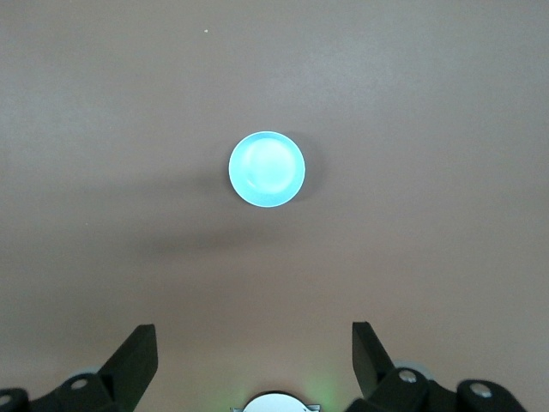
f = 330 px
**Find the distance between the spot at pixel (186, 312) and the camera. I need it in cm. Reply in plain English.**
From the lens, the spot at pixel (186, 312) is about 64.7 centimetres away.

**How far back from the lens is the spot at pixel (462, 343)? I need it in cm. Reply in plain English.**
Along the camera's viewing axis, the spot at pixel (462, 343) is 64.7 centimetres out.

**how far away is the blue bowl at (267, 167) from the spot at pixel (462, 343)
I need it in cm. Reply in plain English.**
The distance from the spot at pixel (462, 343) to the blue bowl at (267, 167) is 51.5 centimetres.

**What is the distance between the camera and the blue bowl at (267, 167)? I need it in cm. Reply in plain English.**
The blue bowl at (267, 167) has a depth from the camera of 56.9 centimetres.

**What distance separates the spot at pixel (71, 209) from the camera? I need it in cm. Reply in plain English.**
The distance from the camera to the spot at pixel (71, 209) is 60.0 centimetres.

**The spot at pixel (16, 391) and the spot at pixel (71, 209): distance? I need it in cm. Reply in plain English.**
The actual distance between the spot at pixel (16, 391) and the spot at pixel (71, 209) is close to 58.3 centimetres.

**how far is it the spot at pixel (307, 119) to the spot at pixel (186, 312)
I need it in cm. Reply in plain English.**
From the spot at pixel (307, 119) to the spot at pixel (186, 312) it is 42.8 centimetres.

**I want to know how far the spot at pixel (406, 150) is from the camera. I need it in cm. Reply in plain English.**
The spot at pixel (406, 150) sits 55.4 centimetres from the camera.

